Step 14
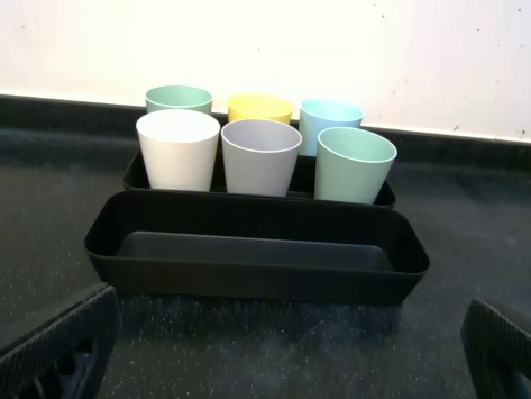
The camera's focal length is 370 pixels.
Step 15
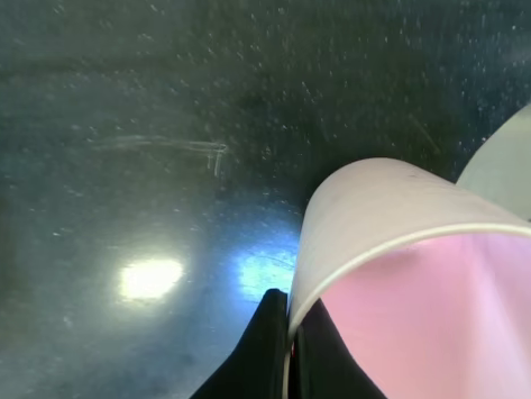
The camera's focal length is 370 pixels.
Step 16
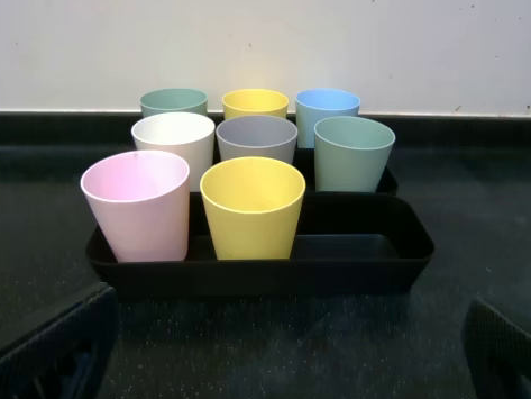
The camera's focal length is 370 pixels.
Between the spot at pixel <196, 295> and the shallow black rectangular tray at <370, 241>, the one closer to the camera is the spot at pixel <196, 295>.
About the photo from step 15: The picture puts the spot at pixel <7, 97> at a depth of 13.7 cm.
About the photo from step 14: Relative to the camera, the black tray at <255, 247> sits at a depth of 33.6 cm.
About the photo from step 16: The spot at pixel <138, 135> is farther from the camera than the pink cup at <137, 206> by 9.4 cm.
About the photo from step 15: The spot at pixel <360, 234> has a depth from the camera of 8.2 cm.
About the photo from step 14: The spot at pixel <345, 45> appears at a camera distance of 42.7 cm.
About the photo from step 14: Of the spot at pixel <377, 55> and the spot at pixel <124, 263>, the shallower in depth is the spot at pixel <124, 263>.
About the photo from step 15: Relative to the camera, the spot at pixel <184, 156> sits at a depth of 14.7 cm.
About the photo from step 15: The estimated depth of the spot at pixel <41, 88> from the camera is 13.7 cm.
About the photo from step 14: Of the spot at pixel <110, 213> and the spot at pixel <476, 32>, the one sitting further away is the spot at pixel <476, 32>.
